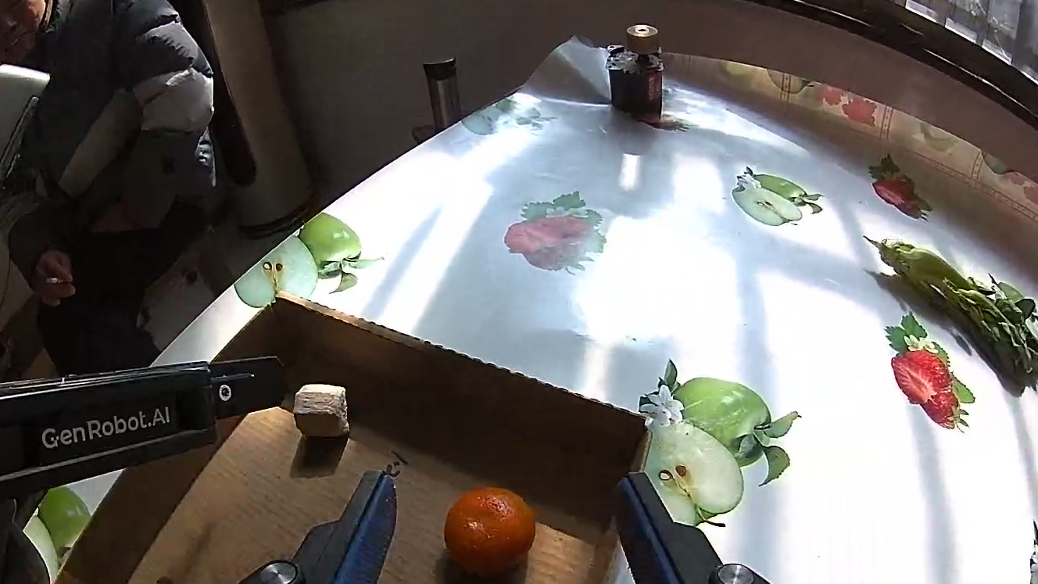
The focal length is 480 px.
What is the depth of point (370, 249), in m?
0.316
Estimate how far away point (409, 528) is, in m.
0.188
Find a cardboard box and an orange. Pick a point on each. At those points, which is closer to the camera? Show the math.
Cardboard box: at (478, 379), depth ≈ 20.0 cm
Orange: at (488, 532), depth ≈ 16.1 cm
Comparison: 16.1 < 20.0
Closer to the camera: orange
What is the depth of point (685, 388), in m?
0.226
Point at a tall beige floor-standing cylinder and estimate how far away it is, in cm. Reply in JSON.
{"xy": [222, 26], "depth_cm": 113.3}
